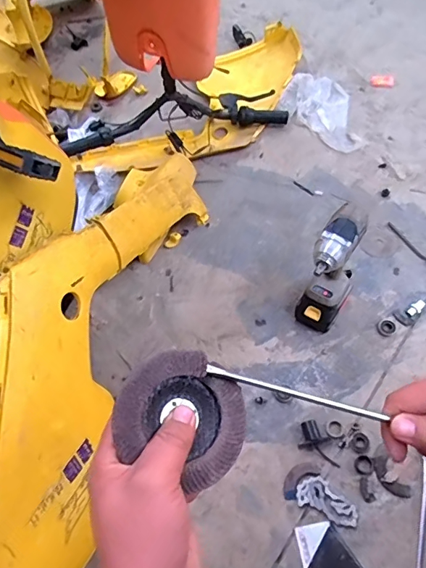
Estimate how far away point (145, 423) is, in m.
0.312
